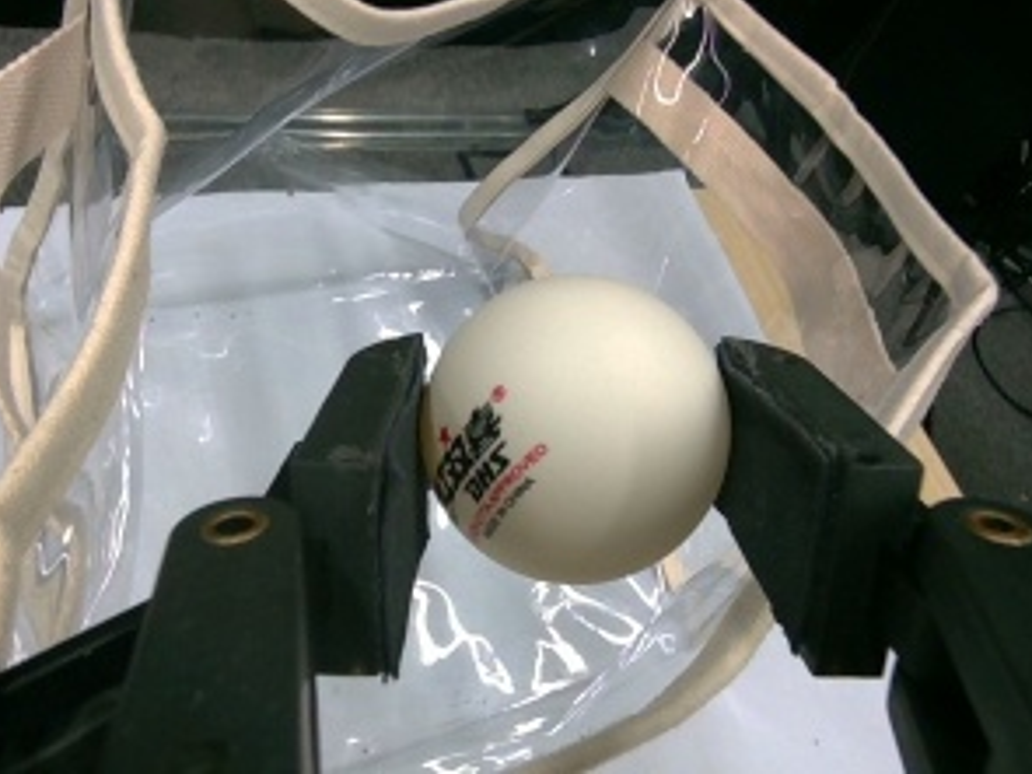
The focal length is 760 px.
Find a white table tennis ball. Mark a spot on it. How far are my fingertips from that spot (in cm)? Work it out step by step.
Where the fingertips would meet: pixel (569, 397), depth ≈ 11.2 cm
White table tennis ball: pixel (575, 411), depth ≈ 8.4 cm
Ahead = object depth - fingertip depth = 8.4 - 11.2 = -2.8 cm
Right of the fingertips ≈ -0.2 cm
Down from the fingertips ≈ 0.0 cm
Straight-line distance = sqrt(ahead^2 + right^2 + down^2) = sqrt((-2.8)^2 + (-0.2)^2 + 0.0^2) = 2.8 cm
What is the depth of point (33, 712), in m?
0.060
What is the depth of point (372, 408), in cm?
8.4
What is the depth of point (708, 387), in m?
0.090
